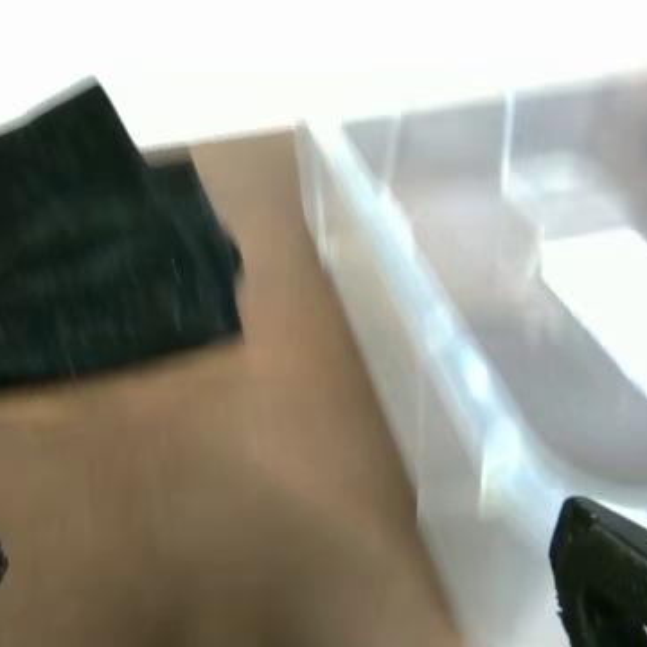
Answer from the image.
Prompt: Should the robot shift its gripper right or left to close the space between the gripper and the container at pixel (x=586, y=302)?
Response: right

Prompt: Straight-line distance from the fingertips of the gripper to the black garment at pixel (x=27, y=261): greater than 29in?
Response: no

